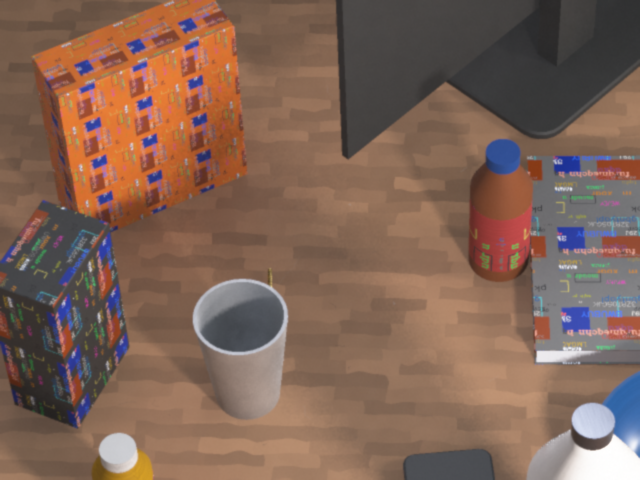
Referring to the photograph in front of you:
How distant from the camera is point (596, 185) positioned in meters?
2.14

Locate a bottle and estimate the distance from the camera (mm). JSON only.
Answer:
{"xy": [500, 214], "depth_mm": 2022}

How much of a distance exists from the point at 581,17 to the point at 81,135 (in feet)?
1.70

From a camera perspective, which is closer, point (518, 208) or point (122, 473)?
point (122, 473)

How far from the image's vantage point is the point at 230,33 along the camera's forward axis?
2036 millimetres

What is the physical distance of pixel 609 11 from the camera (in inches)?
90.26

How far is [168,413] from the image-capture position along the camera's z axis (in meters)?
2.02

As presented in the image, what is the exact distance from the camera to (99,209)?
2117mm

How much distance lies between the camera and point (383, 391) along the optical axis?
2.03 metres

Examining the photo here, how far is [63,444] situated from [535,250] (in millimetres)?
459

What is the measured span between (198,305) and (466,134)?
1.275ft

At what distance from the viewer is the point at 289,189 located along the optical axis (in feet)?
7.13

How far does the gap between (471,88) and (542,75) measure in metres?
0.07

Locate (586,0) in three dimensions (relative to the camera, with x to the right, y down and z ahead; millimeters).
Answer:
(256, -230, 2217)

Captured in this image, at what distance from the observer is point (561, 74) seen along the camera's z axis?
2242 mm

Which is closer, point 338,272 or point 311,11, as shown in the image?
point 338,272

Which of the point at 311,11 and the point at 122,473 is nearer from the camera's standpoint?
the point at 122,473

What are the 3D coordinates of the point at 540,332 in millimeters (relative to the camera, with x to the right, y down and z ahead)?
(194, 81, 2034)
